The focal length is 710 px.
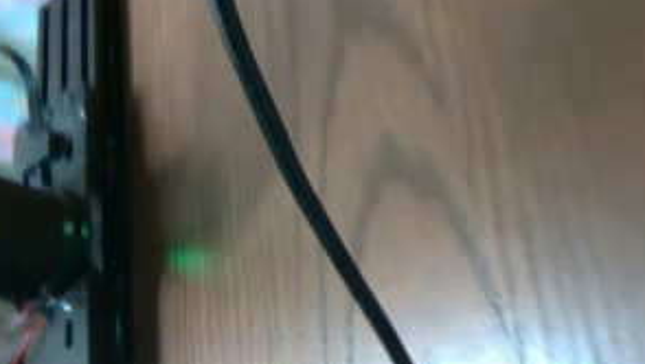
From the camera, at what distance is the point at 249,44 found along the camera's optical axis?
15.95 inches

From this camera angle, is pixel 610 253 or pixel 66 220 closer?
pixel 610 253

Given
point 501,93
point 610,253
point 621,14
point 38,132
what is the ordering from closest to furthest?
1. point 610,253
2. point 621,14
3. point 501,93
4. point 38,132

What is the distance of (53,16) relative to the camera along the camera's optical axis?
52.6 cm

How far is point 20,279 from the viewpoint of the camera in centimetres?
38.5

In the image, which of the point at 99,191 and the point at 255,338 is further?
the point at 99,191

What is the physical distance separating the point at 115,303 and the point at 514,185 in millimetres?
227

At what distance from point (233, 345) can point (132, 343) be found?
0.071 m

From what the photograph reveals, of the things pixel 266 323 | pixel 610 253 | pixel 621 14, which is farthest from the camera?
pixel 266 323

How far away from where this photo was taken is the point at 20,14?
105.0 centimetres

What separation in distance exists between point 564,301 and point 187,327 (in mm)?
202

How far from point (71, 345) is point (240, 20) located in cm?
19.6

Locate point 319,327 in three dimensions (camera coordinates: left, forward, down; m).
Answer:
(0.001, 0.317, 0.065)

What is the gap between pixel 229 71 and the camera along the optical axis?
0.419 meters

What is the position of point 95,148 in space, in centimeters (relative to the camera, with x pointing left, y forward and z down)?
(12.5, 43.7, -1.8)

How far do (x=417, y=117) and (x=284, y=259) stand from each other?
0.093 meters

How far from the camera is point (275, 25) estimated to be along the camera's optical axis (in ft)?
1.332

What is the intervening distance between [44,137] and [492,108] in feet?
0.912

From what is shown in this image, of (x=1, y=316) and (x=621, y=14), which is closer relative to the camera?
(x=621, y=14)

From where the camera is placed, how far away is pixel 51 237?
0.393 m

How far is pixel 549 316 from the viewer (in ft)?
0.814

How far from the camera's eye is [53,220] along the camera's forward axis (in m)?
0.398

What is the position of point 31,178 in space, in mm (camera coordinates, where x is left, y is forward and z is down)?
(166, 456, -1)
